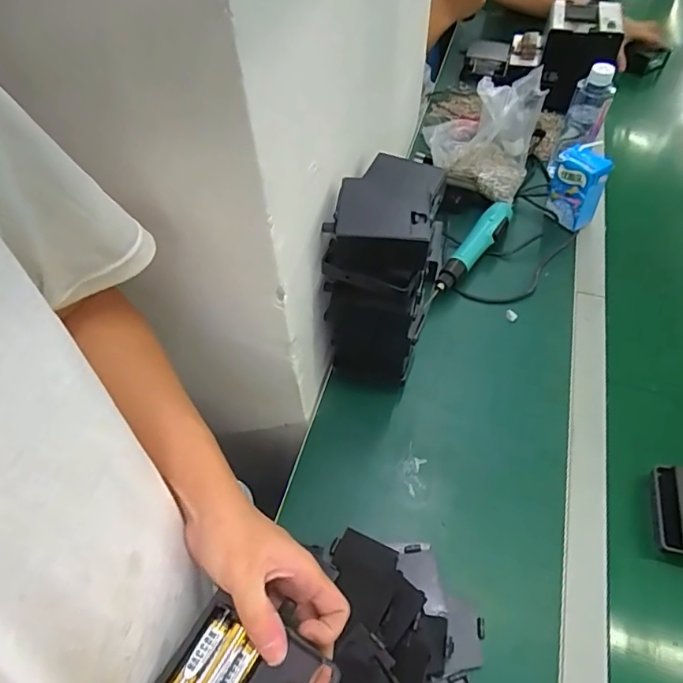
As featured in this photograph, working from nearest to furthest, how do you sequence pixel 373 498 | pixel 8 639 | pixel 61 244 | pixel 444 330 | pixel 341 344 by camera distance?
pixel 8 639 → pixel 61 244 → pixel 373 498 → pixel 341 344 → pixel 444 330

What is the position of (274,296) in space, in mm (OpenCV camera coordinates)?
(-59, -39, 437)

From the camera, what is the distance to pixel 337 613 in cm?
34.1

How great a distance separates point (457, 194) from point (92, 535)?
0.704 metres

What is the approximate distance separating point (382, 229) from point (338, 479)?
0.286 metres

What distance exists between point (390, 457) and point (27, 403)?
0.408m

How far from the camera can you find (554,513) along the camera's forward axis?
0.542 meters

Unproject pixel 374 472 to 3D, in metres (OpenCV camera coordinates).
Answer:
(0.037, 0.149, 0.574)

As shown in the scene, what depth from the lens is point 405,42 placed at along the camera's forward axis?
2.690ft

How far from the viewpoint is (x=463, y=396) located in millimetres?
639

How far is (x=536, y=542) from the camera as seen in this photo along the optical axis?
53.0cm

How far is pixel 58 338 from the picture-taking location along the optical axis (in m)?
0.269

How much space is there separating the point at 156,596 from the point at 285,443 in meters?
0.345

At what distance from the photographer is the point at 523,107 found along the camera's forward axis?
0.793 meters

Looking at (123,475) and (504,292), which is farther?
(504,292)

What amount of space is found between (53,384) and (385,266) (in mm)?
301

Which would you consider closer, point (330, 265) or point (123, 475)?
point (123, 475)

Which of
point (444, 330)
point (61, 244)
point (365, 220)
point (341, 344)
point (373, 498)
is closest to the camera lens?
point (61, 244)

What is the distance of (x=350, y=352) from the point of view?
0.609 m

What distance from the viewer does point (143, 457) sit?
1.126 ft

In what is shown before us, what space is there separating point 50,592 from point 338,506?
0.333 meters

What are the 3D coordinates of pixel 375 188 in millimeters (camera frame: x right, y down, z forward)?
(33, -151, 495)

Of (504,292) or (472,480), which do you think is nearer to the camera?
(472,480)
